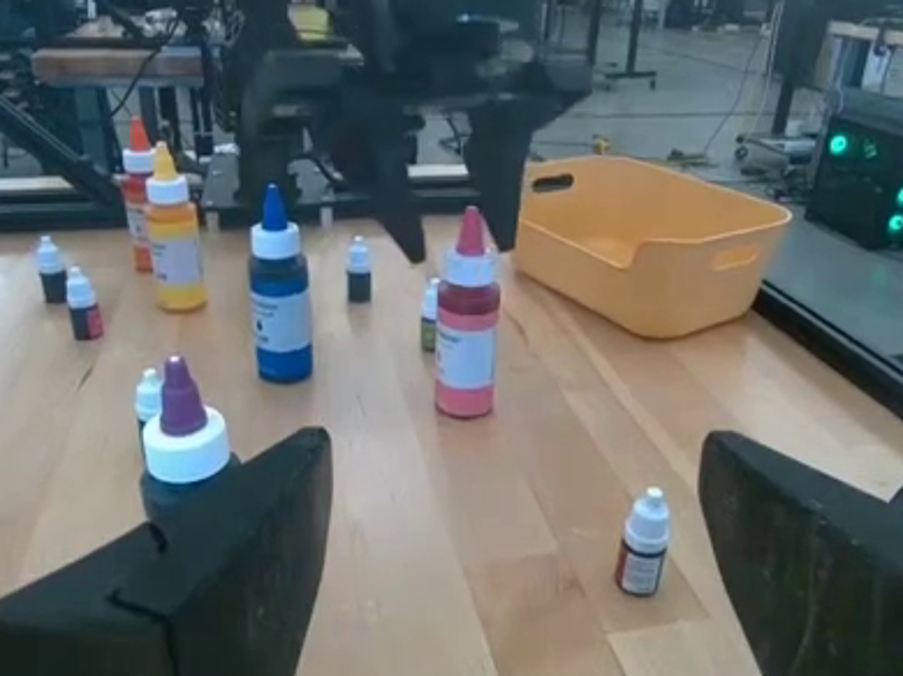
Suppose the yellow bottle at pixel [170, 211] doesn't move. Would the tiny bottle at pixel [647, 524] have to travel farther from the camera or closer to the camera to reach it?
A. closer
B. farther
B.
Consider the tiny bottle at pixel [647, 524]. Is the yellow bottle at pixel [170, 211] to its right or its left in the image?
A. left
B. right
A.
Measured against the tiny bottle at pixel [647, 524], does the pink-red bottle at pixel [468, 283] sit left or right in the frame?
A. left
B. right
A.
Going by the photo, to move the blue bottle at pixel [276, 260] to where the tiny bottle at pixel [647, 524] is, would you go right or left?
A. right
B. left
A.
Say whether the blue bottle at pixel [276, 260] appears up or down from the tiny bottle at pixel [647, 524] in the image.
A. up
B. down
A.
